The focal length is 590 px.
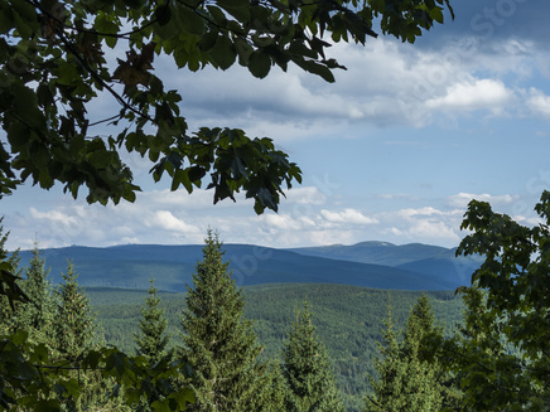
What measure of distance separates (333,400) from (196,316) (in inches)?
229

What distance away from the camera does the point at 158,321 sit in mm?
20135

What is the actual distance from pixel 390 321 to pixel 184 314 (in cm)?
690

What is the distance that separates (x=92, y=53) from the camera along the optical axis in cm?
250

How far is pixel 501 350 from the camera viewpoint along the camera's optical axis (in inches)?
233

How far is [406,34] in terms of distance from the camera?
2589 mm

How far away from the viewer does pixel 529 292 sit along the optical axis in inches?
201

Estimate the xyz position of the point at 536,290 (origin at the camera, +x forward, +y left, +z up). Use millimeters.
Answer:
(5019, -2405, -774)

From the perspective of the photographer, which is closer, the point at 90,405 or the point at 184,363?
the point at 184,363

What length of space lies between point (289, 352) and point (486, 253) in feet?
54.5

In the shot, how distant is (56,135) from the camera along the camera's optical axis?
7.00 ft

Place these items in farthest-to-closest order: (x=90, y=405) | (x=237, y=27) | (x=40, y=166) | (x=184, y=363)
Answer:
(x=90, y=405), (x=184, y=363), (x=40, y=166), (x=237, y=27)

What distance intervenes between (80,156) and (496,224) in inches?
163

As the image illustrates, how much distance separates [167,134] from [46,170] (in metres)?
0.56

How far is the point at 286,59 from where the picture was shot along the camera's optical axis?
60.0 inches

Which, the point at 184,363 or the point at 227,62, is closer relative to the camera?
the point at 227,62

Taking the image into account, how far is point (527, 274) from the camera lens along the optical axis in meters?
5.01

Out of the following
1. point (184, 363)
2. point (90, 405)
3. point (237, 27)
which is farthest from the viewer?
point (90, 405)

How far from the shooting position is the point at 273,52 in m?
1.53

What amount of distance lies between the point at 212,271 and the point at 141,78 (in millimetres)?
17302

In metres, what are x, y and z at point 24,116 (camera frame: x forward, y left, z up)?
(1.69, 0.63, 0.22)

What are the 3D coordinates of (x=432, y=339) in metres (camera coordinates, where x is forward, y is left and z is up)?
(5.81, -1.63, -1.39)

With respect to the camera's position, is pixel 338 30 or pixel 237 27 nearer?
pixel 237 27
